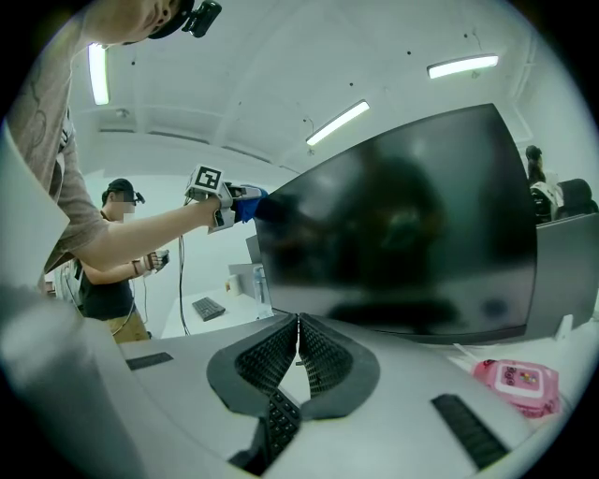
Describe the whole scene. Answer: A person wearing a device with a black-and-white square marker on the wrist reaches toward a large dark screen in a white room with ceiling lights. Another person in a black cap stands on the left, and a keyboard and a bottle are on a white surface. A pink package lies at the right, and dark gripper jaws are at the bottom centre.
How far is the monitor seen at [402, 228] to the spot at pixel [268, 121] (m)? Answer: ~3.00 m
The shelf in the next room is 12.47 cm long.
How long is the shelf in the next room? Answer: The shelf in the next room is 12.47 cm long.
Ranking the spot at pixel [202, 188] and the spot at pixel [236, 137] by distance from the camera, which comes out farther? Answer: The spot at pixel [236, 137], I'd say.
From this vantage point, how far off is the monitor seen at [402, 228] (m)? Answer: Depth: 0.19 m.
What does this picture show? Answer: A wide-angle view past a dark gripper shows a person reaching toward a large dark screen on a white desk, with other people in the room.
